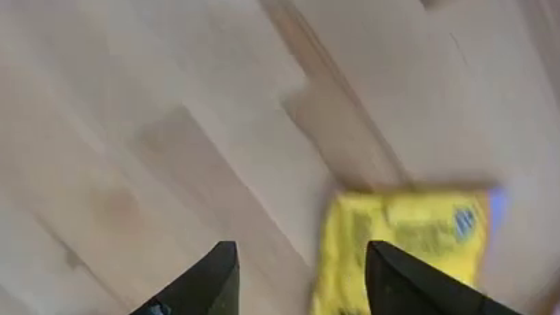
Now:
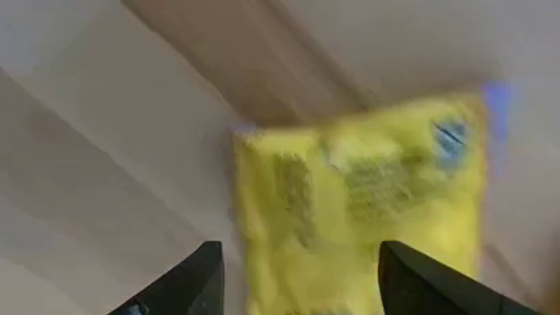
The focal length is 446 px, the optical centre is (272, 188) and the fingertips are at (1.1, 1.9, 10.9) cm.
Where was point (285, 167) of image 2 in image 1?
[361, 221]
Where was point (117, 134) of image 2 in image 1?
[260, 180]
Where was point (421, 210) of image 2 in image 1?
[438, 261]
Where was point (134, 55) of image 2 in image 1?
[282, 137]
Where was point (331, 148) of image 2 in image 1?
[388, 211]
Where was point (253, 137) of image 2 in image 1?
[343, 197]
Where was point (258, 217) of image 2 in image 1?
[334, 243]
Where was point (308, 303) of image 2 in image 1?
[354, 303]
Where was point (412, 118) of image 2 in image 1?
[442, 203]
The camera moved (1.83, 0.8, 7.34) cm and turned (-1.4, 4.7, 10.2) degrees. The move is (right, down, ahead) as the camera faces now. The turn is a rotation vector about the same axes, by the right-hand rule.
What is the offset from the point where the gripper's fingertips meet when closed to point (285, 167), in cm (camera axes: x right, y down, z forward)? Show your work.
Match in image 1: (361, 221)
Lens distortion: small
Corrected for the turn = (361, 221) rotated by (1.4, -4.7, -10.2) degrees = (327, 197)
Disparity in x = 327 - 285 = 42 px
Pixels from centre = 327 - 272 = 55 px
Depth = (focal length × move right - pixels from centre × move ahead) / disparity = (446 × 1.83 - 55 × 7.34) / 42 = (816.18 - 403.7) / 42 = 412.48 / 42 = 9.8 cm
Right of the camera = (x - centre x) × depth / focal length = (285 - 272) × 9.8 / 446 = 0.3 cm
Down from the camera = (y - centre y) × depth / focal length = (167 - 188) × 9.8 / 446 = -0.5 cm
From the fingertips = (right, down, depth) - fingertips = (0.3, -0.5, 9.8) - (1.1, 1.9, 10.9) = (-0.8, -2.4, -1.1) cm
Would closing now pinch that exact spot? no
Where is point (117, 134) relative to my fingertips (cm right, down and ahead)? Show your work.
Match in image 1: (260, 180)
Lens distortion: small
Corrected for the turn = (260, 180) rotated by (1.4, -4.7, -10.2) degrees = (221, 175)
Disparity in x = 221 - 117 = 104 px
Pixels from centre = 221 - 272 = -51 px
Depth = (focal length × move right - pixels from centre × move ahead) / disparity = (446 × 1.83 - (-51) × 7.34) / 104 = (816.18 - (-374.34)) / 104 = 1190.52 / 104 = 11.4 cm
Right of the camera = (x - centre x) × depth / focal length = (117 - 272) × 11.4 / 446 = -4.0 cm
Down from the camera = (y - centre y) × depth / focal length = (134 - 188) × 11.4 / 446 = -1.4 cm
From the fingertips = (right, down, depth) - fingertips = (-4.0, -1.4, 11.4) - (1.1, 1.9, 10.9) = (-5.1, -3.3, 0.5) cm
Would closing now pinch that exact spot? no
